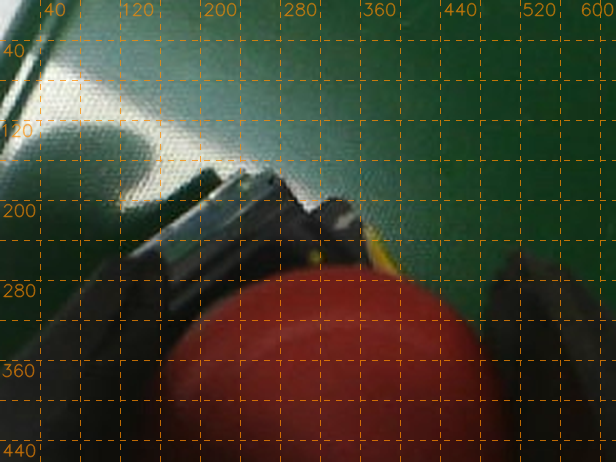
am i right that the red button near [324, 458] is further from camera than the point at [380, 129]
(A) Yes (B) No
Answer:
(B) No
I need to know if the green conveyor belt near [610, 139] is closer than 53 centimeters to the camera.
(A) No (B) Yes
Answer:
(B) Yes
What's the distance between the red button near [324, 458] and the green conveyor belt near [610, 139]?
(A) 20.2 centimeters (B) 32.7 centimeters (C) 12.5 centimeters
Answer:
(C) 12.5 centimeters
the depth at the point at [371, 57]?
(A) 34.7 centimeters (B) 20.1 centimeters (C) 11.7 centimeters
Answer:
(B) 20.1 centimeters
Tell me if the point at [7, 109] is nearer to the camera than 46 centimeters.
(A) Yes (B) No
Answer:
(A) Yes
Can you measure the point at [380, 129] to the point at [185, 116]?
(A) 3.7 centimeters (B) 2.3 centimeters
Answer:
(A) 3.7 centimeters
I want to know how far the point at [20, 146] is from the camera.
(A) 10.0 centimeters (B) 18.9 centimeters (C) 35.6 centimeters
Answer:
(B) 18.9 centimeters
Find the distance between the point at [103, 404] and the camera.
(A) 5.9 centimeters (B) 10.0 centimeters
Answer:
(B) 10.0 centimeters
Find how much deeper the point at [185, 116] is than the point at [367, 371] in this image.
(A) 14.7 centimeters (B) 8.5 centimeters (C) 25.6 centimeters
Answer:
(B) 8.5 centimeters
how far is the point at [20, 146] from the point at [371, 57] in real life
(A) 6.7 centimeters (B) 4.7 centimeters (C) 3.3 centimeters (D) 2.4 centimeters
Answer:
(A) 6.7 centimeters
